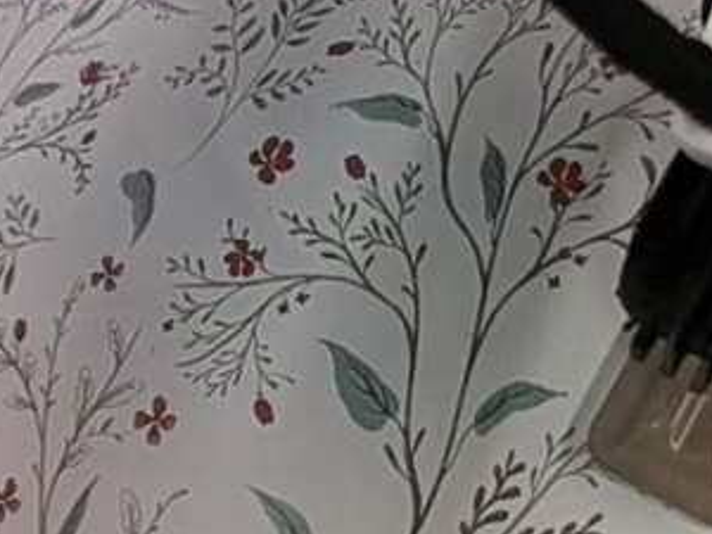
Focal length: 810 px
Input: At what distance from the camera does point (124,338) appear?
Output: 258mm
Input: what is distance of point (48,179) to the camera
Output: 290mm
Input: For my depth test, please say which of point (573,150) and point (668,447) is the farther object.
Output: point (573,150)
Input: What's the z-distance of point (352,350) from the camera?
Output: 239mm
